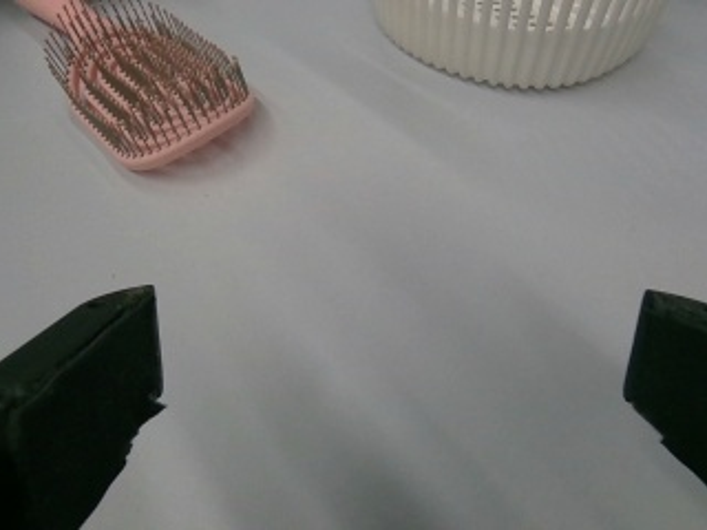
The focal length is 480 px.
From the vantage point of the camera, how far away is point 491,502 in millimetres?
134

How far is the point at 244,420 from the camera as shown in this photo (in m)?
0.15

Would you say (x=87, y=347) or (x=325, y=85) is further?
(x=325, y=85)

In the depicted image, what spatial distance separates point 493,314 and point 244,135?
0.14m

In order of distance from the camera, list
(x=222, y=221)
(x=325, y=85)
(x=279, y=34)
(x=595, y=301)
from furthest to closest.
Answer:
(x=279, y=34)
(x=325, y=85)
(x=222, y=221)
(x=595, y=301)

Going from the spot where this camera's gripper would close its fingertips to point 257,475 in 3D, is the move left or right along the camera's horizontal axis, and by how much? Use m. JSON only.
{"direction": "left", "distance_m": 0.035}

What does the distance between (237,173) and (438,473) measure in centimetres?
14.9

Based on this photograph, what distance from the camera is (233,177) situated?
215 millimetres

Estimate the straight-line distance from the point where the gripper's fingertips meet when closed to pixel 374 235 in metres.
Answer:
0.08

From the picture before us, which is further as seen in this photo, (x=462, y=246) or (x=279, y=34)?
(x=279, y=34)

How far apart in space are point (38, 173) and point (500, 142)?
218mm

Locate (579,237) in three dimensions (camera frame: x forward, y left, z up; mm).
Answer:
(183, -86, 10)

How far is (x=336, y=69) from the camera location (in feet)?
0.84

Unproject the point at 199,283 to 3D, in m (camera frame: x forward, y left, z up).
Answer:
(0.183, 0.059, -0.007)

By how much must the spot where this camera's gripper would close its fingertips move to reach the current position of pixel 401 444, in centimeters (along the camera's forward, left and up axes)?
(3.2, -0.8, -4.8)

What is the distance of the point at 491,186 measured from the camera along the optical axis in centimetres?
20.1

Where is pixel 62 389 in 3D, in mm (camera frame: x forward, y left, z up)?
(60, 37, -16)

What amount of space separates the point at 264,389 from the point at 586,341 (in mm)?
107

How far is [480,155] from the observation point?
0.692 feet

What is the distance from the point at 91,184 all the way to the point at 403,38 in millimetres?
170

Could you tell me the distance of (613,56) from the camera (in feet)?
0.73

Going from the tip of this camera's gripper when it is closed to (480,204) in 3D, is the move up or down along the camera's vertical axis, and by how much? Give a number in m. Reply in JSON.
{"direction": "up", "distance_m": 0.031}

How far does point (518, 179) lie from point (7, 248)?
21.8 centimetres

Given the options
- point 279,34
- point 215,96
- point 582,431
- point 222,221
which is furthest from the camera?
point 279,34

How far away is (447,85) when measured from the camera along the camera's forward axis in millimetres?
241

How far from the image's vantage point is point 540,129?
0.715ft

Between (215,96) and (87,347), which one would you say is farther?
(215,96)
